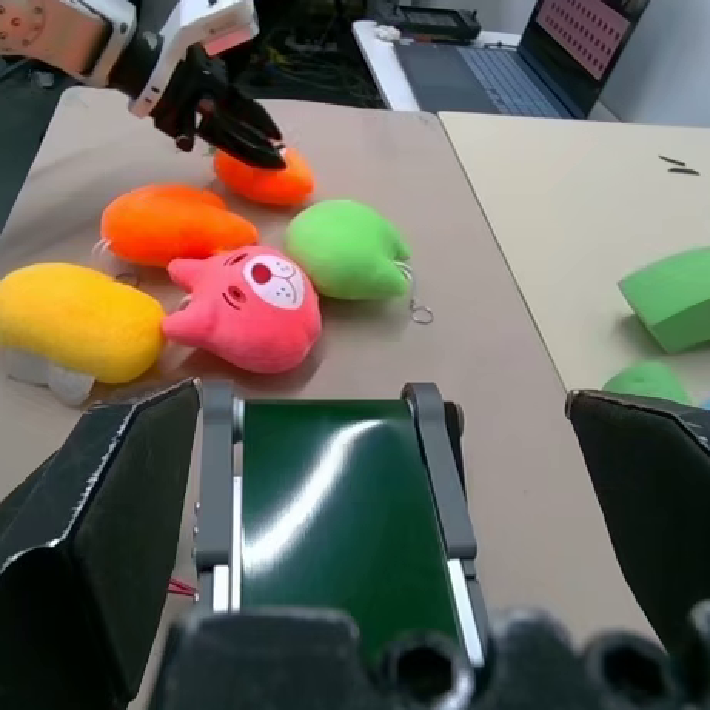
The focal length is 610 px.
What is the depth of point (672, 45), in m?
0.829
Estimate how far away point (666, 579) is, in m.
0.079
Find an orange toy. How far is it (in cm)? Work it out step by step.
Pixel: (287, 185)
Edges: (217, 177), (313, 177)
Size in pixels = 313 - 217 = 96 px
True size: about 7.6 cm
Depth = focal length * true size / size in pixels = 610 * 7.6 / 96 = 48.3 cm
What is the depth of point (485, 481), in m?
0.334
